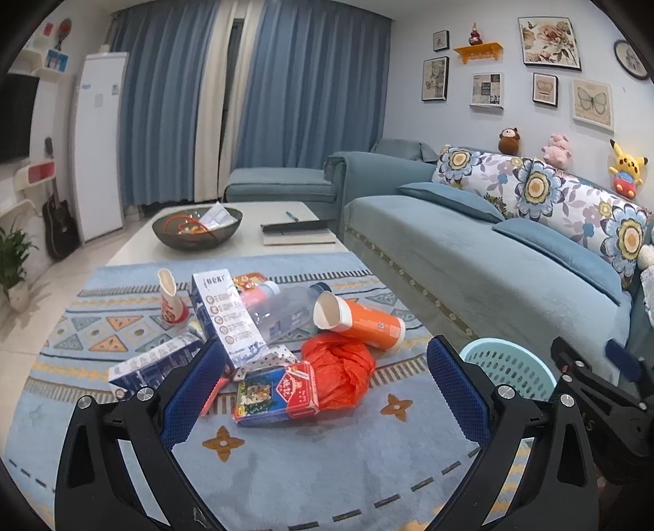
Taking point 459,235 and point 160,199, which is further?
point 160,199

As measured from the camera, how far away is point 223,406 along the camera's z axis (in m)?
0.243

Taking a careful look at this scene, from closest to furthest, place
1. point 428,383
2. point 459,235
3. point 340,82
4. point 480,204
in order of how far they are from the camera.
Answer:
1. point 428,383
2. point 459,235
3. point 480,204
4. point 340,82

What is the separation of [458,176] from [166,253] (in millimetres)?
1519

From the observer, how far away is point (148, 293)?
1.354 feet

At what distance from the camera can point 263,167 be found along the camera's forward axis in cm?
235.1

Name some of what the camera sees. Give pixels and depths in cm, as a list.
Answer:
- red packet (277, 392): 23.7 cm
- orange tube (360, 321): 29.7 cm
- orange bag (341, 370): 26.8 cm
- rug (286, 462): 19.4 cm

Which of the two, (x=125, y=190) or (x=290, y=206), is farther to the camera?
(x=125, y=190)

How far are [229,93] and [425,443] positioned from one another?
2788 millimetres

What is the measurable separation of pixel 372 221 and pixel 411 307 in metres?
0.480

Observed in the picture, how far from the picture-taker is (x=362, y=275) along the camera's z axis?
0.567 metres

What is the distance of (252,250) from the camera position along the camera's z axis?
64.4 centimetres

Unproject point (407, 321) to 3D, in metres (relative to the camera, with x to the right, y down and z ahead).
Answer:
(0.143, 0.092, 0.426)

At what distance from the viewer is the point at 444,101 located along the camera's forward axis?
162.9 centimetres

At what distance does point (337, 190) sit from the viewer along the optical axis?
63.30 inches

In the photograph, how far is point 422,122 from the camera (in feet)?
6.349

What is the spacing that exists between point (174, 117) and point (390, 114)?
2259 mm

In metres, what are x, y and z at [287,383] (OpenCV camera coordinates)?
(-0.042, 0.121, 0.246)
